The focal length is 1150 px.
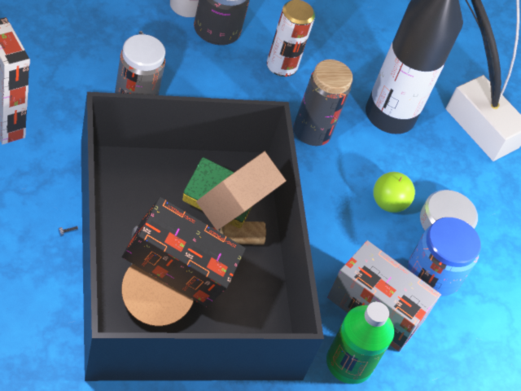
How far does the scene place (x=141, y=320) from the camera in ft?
5.15

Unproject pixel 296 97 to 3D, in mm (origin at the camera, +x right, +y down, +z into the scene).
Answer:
(60, -162, 1901)

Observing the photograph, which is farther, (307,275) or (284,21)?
(284,21)

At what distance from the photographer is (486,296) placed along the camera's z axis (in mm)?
1744

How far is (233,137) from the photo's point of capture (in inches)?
69.89

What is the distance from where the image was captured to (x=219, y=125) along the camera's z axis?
68.84 inches

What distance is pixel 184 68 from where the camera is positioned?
1.89m

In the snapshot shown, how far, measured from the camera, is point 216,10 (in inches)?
73.37

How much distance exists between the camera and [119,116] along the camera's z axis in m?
1.71

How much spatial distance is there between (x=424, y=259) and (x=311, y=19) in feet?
1.40

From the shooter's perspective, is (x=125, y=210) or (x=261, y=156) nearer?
(x=261, y=156)

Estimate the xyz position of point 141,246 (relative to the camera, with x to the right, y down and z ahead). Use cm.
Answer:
(-15.7, 6.7, 151.8)

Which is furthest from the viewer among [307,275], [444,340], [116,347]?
[444,340]

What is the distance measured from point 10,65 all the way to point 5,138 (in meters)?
0.16

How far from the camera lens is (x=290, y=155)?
1680mm

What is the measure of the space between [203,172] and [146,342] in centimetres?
30.5

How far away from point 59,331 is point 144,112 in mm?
352
